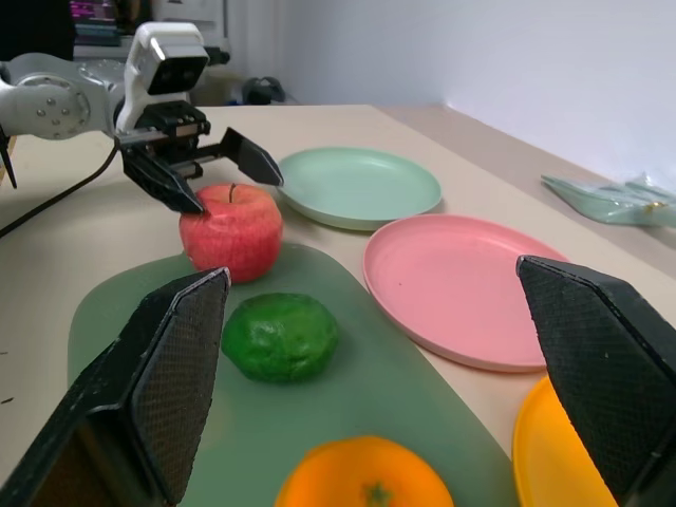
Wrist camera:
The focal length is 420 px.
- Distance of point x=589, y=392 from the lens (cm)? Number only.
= 7
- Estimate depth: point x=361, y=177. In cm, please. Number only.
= 52
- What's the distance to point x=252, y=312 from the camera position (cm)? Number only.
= 24
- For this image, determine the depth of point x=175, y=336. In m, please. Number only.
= 0.07
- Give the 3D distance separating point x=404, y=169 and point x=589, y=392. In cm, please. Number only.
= 48
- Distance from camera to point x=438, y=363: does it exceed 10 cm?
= yep
